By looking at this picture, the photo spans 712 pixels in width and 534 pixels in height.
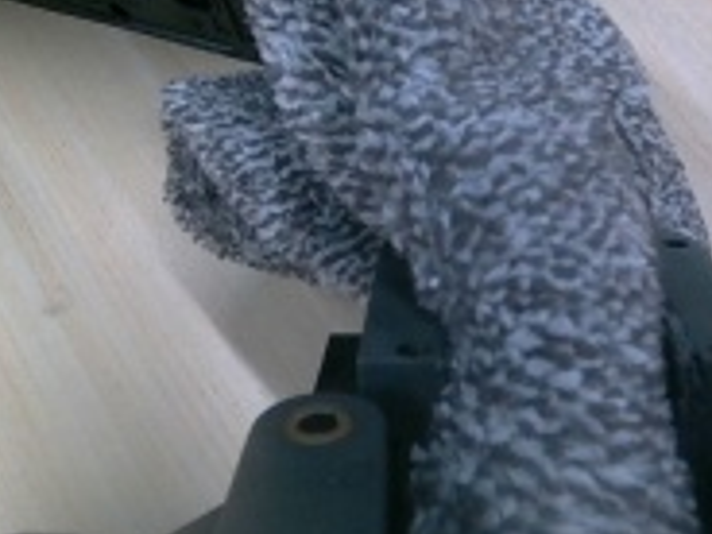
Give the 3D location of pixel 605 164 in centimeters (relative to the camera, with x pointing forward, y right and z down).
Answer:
(8.7, 2.7, -1.1)

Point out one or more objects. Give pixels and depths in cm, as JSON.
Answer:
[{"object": "bunched grey terry cloth", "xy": [454, 106], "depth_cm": 8.9}]

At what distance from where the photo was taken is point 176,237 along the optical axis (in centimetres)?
16.1

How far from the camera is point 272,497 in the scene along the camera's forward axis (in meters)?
0.07

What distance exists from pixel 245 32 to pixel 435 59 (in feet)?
0.29

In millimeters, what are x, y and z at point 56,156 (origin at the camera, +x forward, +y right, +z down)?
(175, -59, -22)

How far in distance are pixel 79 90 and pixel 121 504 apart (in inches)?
3.48

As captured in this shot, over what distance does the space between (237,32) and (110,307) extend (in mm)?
60

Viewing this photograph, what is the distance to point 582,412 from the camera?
2.90 inches

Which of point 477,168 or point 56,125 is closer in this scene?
point 477,168

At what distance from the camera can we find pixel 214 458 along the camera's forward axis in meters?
0.14

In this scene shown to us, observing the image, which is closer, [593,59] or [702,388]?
[702,388]

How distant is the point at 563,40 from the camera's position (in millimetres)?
97

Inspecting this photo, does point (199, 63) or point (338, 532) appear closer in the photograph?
point (338, 532)

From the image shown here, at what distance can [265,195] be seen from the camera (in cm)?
11.5

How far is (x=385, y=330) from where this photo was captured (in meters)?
0.08

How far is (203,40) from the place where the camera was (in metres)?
0.18
